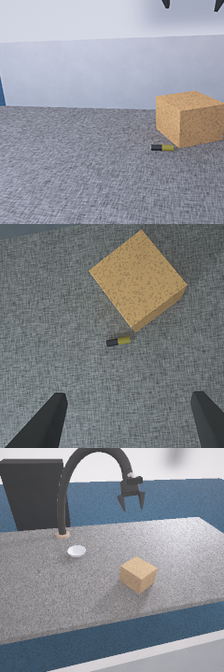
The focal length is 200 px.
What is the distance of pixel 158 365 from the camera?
16.02 inches

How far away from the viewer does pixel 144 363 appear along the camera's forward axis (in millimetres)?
413

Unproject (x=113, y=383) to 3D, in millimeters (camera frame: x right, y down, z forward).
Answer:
(2, 100, 423)

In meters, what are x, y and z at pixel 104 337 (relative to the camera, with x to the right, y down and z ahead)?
(-0.016, 0.003, 0.435)

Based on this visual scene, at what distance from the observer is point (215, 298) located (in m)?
0.395

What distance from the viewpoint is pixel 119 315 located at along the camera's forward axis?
432 mm

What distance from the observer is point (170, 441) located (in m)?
0.391

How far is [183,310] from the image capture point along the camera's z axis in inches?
15.96

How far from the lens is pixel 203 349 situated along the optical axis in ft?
1.284

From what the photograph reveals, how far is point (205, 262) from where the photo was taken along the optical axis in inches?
15.91

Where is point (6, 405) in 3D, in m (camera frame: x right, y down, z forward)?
(-0.233, 0.155, 0.467)

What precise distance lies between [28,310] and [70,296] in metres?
0.102

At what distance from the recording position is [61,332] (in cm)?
45.6
